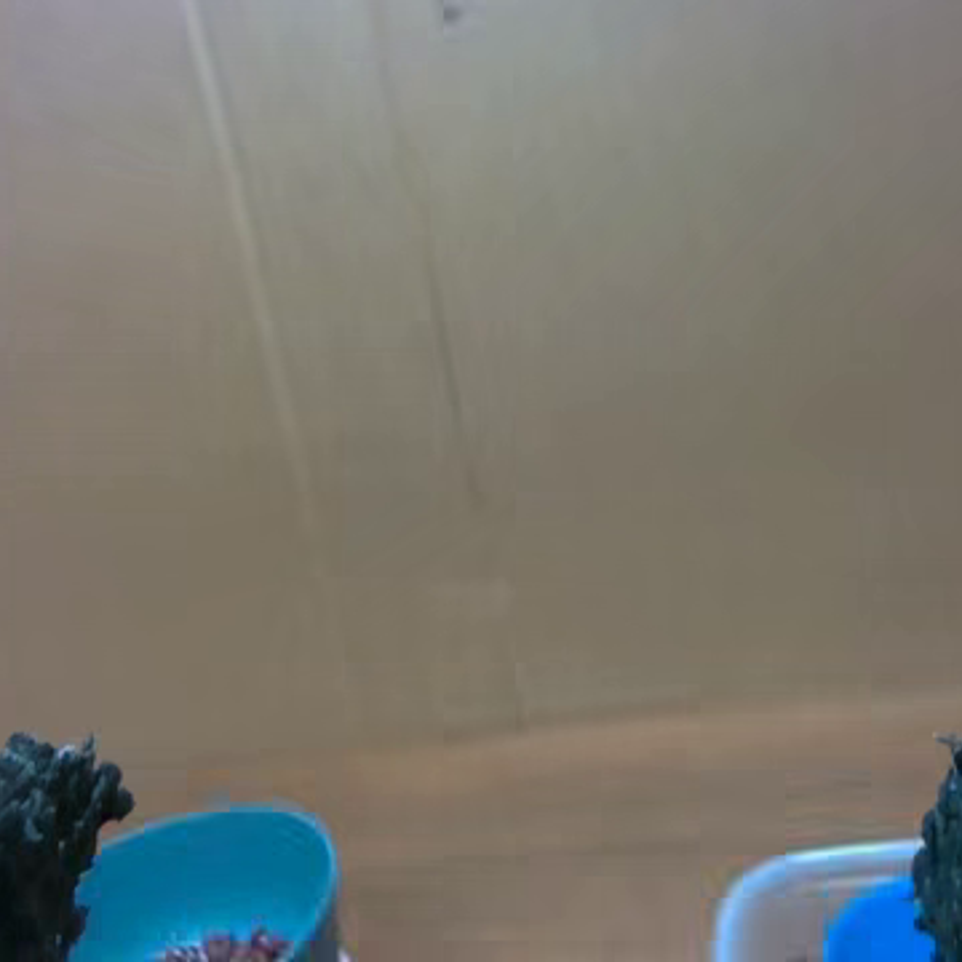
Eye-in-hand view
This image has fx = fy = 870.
1. Camera view: the bright-blue bowl @ [228, 869] left or right of the gripper?
left
2. What vertical correction in the tool frame aligns the tool tip with the bright-blue bowl @ [228, 869]? In mm, please. Just the number. Count up as positive.
-277
3. Given the gripper's current pointing direction, how far ahead of the fingertips is the bright-blue bowl @ [228, 869]? In mm, please. Just the number.
230
